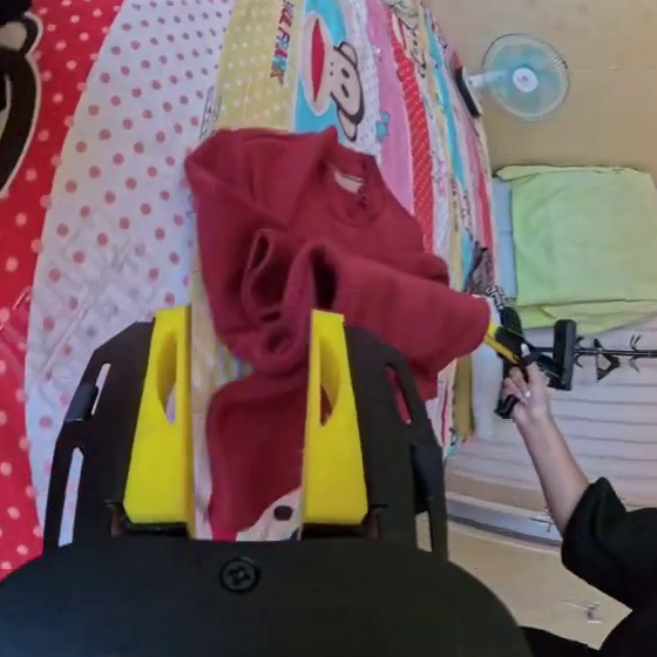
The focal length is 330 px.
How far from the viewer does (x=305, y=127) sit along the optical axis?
409 mm

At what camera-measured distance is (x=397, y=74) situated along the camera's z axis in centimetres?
69.4

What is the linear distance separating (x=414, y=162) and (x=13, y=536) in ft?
2.944

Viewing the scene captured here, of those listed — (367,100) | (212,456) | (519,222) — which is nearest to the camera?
(212,456)

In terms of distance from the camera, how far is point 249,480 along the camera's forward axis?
0.307 m

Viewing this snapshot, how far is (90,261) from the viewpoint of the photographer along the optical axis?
0.648 feet

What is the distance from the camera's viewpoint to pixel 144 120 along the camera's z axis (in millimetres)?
220

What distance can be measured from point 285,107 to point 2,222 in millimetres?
361

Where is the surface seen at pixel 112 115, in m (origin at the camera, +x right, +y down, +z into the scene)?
(-0.169, -0.178, 0.196)

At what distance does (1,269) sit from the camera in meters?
0.144

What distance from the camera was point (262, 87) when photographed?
337mm

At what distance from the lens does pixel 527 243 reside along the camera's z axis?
2.161m

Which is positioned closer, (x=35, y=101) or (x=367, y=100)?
(x=35, y=101)

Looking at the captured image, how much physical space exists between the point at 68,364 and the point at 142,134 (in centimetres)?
20.2

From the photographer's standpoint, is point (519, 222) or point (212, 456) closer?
point (212, 456)

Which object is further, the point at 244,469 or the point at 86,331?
the point at 244,469

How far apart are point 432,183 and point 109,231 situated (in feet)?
2.568

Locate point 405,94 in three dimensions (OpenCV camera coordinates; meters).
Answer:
(0.224, -0.584, 0.715)

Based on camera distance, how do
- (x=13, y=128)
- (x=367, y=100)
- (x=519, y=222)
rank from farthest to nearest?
(x=519, y=222), (x=367, y=100), (x=13, y=128)

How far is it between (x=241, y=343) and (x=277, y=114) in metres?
0.293

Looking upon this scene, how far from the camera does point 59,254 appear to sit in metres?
0.177

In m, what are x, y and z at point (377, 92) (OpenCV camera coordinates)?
(0.127, -0.491, 0.596)

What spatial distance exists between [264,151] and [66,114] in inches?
7.89
